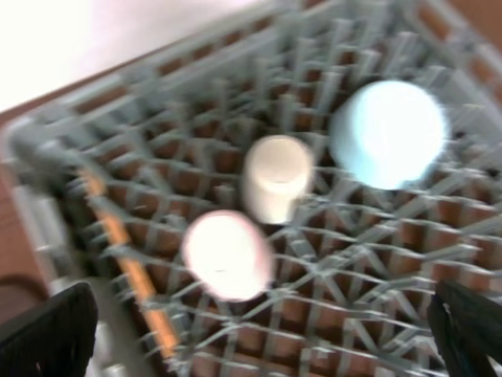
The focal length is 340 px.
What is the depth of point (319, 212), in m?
0.388
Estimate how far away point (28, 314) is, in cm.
7.4
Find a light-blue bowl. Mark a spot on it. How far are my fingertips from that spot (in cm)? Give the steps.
Where the fingertips would meet: pixel (256, 311), depth ≈ 9.5 cm
Light-blue bowl: pixel (389, 125), depth ≈ 33.2 cm
Ahead = object depth - fingertip depth = 33.2 - 9.5 = 23.7 cm
Right of the fingertips ≈ 13.0 cm
Down from the fingertips ≈ -9.5 cm
Total distance = √(ahead² + right² + down²) = √(23.7² + 13.0² + (-9.5)²) = 28.7 cm
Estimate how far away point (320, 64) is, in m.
0.442
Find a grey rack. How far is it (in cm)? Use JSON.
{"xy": [157, 127], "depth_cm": 42.0}
